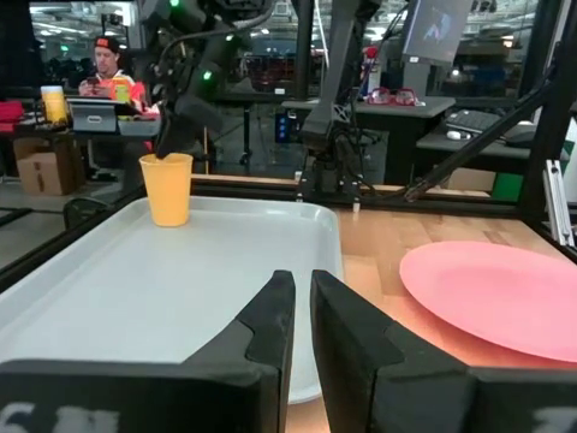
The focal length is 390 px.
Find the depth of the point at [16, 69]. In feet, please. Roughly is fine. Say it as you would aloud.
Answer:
ten feet
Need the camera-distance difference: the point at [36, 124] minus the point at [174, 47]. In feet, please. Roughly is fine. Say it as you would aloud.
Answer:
five feet
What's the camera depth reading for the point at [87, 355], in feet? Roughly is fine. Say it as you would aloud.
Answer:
one foot
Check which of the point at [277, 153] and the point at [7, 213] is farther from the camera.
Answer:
the point at [277, 153]
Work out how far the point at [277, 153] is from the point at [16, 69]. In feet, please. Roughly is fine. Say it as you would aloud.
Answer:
eight feet
